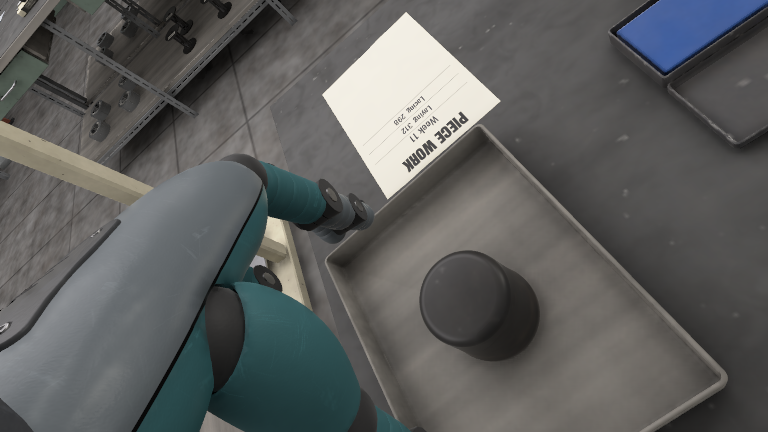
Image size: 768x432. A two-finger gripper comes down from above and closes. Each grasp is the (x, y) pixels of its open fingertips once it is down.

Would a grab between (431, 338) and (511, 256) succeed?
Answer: Yes

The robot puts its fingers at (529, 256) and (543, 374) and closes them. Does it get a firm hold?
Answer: No

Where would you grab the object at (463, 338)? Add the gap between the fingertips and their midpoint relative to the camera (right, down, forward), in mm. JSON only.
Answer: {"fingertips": [[449, 360], [508, 253]], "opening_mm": 90, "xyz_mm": [70, 67, 337]}

